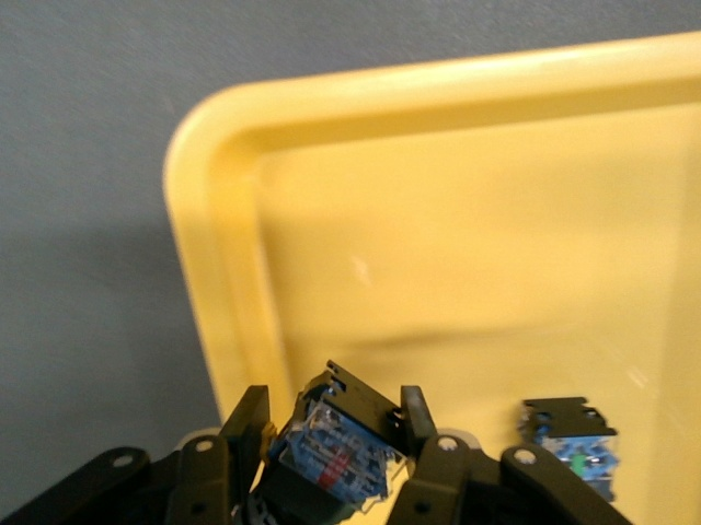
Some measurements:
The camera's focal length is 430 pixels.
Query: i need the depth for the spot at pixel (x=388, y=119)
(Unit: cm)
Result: 16.0 centimeters.
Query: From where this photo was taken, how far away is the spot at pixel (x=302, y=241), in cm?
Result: 19.1 centimeters.
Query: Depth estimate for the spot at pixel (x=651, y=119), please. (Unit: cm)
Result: 17.6 centimeters.
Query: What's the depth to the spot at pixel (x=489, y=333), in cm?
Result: 20.6 centimeters.
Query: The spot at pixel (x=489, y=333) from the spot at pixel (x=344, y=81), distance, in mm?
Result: 133 millimeters.
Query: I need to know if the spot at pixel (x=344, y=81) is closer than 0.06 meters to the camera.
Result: Nope.
